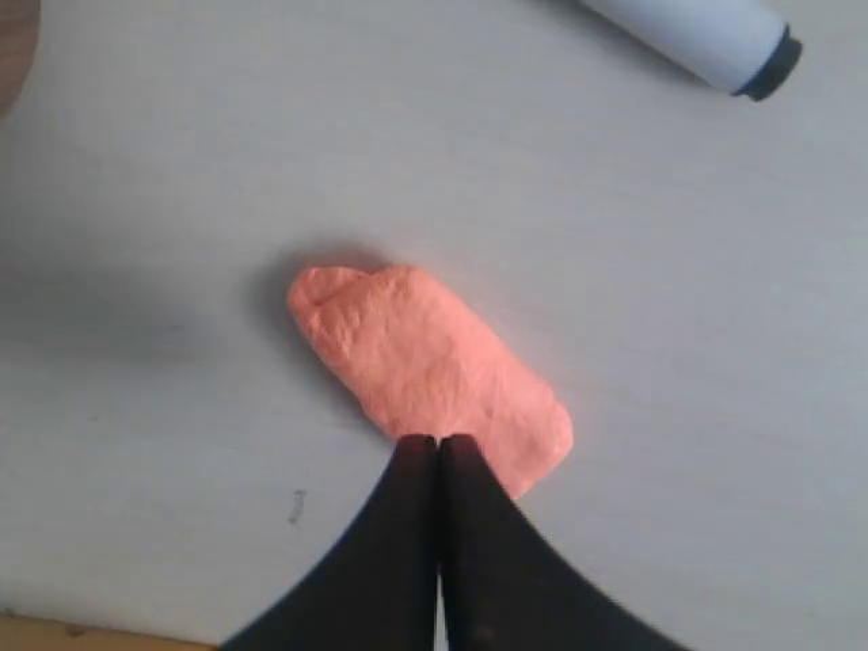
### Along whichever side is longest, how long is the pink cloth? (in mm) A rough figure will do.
67

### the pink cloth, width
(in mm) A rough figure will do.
32

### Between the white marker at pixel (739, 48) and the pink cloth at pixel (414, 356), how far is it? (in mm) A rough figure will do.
84

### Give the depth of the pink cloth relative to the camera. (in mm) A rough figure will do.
139

